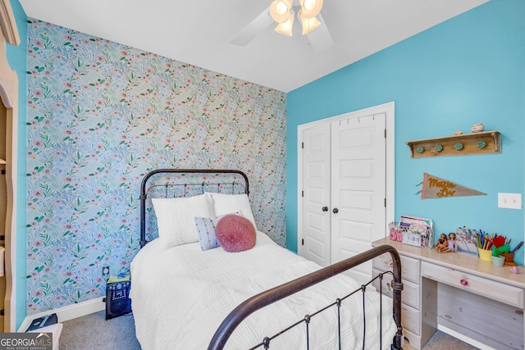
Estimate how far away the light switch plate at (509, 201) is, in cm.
169.7
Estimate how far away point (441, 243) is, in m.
1.96
